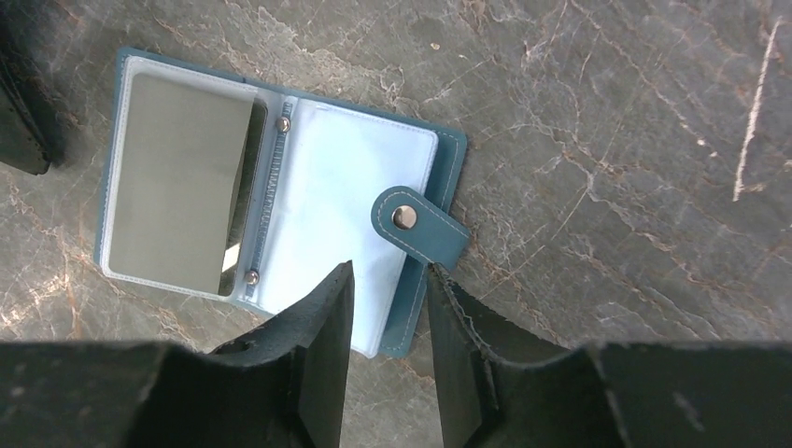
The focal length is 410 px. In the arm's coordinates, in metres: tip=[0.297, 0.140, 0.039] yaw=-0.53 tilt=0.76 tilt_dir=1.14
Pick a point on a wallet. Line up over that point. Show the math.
Wallet: at (273, 181)
Going straight down, the gripper lands at: (393, 260)
Gap right in the picture ~ -0.054 m
Gap up in the picture ~ 0.032 m
Picture right, in the arm's axes = (cos(yaw), sin(yaw)) = (cos(-0.53), sin(-0.53)) = (0.863, -0.506)
Picture up, in the arm's axes = (-sin(yaw), cos(yaw)) = (0.506, 0.863)
Move = gap right * picture right + gap up * picture up = -0.054 * (0.863, -0.506) + 0.032 * (0.506, 0.863) = (-0.030, 0.055) m
New position = tip + move = (0.297, 0.140) + (-0.030, 0.055) = (0.267, 0.195) m
Length of the move = sqrt((-0.030)**2 + 0.055**2) = 0.063 m
Already lined up (within 0.02 m)? 0.063 >= 0.02, so no
